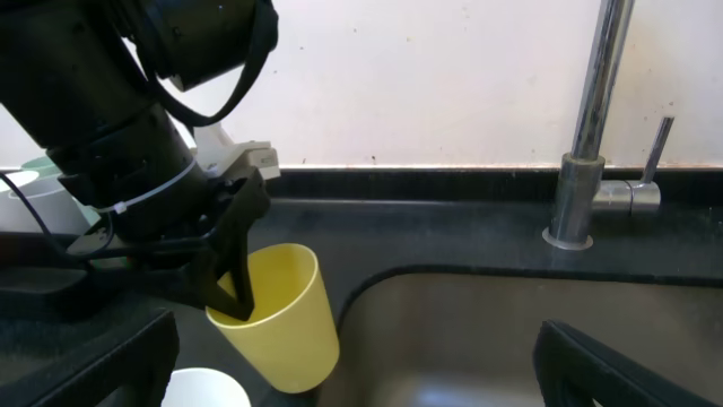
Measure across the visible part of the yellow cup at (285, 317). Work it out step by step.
Physical size ≈ 6.5 cm
Edge pixels: (244, 358), (323, 281)
Size in pixels = √((323 - 244)² + (358 - 281)²) = 110 px
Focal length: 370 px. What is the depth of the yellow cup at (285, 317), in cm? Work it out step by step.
Distance from the camera = focal length × physical size / size in pixels = 370 × 6.5 / 110 = 21.9 cm
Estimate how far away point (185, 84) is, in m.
0.19
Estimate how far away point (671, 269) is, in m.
0.34
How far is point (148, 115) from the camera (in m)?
0.18
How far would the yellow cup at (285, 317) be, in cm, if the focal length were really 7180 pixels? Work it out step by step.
Distance from the camera = focal length × physical size / size in pixels = 7180 × 6.5 / 110 = 424.3 cm
